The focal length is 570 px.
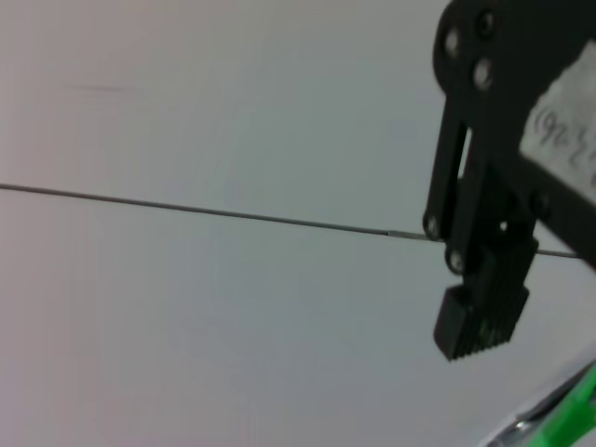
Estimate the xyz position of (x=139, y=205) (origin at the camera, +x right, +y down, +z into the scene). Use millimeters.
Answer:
(-106, -14, 394)

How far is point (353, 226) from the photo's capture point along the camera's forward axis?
1.272 feet

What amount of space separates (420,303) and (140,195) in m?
0.205

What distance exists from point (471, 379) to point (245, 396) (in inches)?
5.80

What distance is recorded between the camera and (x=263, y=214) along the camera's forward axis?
39.0 centimetres

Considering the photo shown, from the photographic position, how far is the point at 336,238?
15.17 inches

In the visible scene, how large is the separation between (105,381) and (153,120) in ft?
0.595

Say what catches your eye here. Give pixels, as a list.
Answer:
- white label [562,140]

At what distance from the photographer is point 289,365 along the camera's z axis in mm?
369

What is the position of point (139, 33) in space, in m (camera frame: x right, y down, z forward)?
(-0.109, -0.137, 0.407)

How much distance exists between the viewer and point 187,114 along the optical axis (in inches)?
15.94

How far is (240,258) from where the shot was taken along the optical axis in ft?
1.261

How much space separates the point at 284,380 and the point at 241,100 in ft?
0.641

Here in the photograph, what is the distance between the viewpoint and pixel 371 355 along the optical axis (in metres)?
0.371

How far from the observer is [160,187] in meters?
0.396
